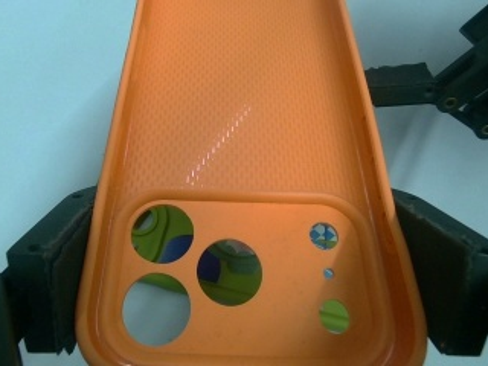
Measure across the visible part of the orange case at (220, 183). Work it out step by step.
Physical size ≈ 6.9 cm
Edge pixels: (99, 183), (388, 183)
Apparent size = 388 - 99 = 289 px
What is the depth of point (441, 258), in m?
0.07
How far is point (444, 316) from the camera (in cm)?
6.4
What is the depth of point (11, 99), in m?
0.20
